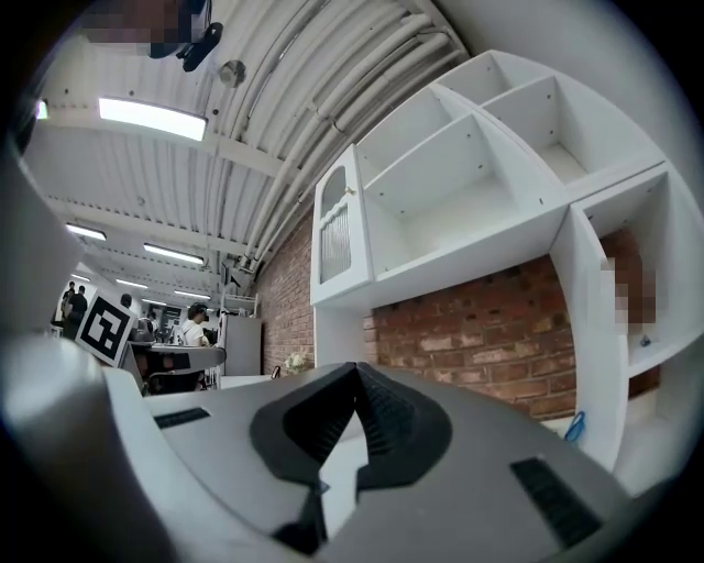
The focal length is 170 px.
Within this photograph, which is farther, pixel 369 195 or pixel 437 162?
pixel 369 195

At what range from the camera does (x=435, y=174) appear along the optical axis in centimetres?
43.2

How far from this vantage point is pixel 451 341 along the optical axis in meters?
0.495

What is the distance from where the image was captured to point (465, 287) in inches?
19.41

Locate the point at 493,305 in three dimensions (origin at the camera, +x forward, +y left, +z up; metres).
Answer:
(0.420, -0.414, -0.065)

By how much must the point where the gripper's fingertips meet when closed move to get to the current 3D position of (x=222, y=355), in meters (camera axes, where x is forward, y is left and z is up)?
(0.069, 0.170, -0.043)

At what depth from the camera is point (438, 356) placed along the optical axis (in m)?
0.517

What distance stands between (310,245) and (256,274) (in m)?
2.442

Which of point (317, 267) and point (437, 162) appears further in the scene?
point (317, 267)

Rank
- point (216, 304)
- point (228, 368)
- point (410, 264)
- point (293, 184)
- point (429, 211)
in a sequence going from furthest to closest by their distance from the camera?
point (216, 304) → point (228, 368) → point (293, 184) → point (429, 211) → point (410, 264)

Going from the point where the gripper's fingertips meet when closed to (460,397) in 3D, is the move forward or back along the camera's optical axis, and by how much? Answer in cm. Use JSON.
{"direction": "back", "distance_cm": 4.7}

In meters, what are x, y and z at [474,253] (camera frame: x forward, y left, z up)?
(0.279, -0.227, 0.058)

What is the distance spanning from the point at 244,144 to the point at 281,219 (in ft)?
2.990

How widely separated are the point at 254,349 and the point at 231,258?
6.858 ft

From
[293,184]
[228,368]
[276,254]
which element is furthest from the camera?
[276,254]

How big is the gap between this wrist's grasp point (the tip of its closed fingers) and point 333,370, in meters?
0.014

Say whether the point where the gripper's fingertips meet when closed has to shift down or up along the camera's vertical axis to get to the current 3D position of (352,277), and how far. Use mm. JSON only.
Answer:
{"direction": "up", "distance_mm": 68}

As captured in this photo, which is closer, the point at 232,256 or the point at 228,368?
the point at 228,368

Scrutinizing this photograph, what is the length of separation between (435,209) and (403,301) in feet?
1.243

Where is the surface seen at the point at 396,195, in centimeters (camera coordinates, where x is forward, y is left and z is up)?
(51.5, -13.5, 29.8)

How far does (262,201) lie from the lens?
1.893m

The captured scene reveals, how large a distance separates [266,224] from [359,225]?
6.799 feet

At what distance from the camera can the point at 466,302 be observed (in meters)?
0.482

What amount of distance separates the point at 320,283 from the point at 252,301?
266.7 cm

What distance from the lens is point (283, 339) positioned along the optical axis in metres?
1.593

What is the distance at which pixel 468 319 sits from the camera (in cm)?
47.0

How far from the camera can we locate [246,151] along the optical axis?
1.173 metres
